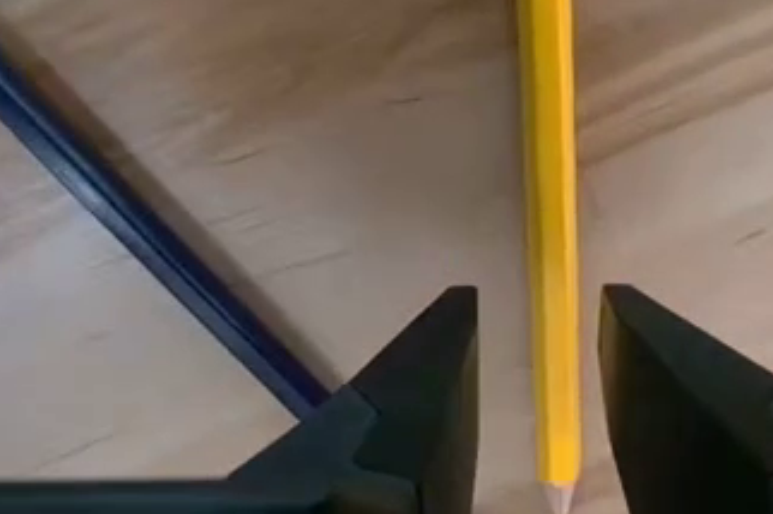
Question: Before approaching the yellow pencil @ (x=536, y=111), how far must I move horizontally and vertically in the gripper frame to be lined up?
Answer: left by 0.1 cm, up by 2.5 cm

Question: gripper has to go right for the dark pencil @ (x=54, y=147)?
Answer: no

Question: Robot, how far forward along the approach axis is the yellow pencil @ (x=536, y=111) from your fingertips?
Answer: 1.7 cm

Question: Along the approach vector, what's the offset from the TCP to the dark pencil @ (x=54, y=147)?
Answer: 1.7 cm

